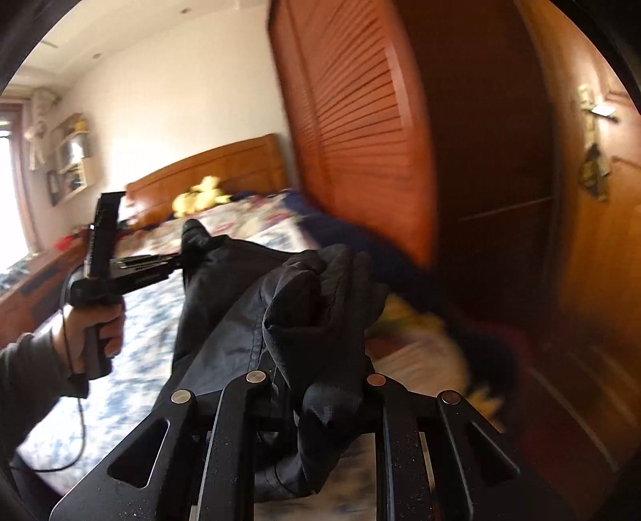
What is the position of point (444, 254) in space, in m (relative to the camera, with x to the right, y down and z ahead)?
(0.249, -0.021, 0.420)

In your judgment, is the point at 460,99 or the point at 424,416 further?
the point at 460,99

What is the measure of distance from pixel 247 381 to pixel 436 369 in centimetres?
22.8

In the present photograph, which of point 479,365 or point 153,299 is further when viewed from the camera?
point 153,299

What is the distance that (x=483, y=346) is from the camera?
0.809 ft

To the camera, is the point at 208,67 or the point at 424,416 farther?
the point at 208,67

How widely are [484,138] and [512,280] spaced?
0.405 m

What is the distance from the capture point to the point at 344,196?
0.892 m

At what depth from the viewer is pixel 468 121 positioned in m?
0.324

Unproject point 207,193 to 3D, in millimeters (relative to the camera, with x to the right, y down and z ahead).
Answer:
(-807, -548, 1707)

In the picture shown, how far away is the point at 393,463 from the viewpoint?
0.044 m

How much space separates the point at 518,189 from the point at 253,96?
2.065 metres

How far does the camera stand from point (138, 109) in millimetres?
1473

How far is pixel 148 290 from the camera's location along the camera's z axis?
0.757 meters

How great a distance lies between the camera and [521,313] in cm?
57.2

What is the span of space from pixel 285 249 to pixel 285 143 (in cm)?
162.6

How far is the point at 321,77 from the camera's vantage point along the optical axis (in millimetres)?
663
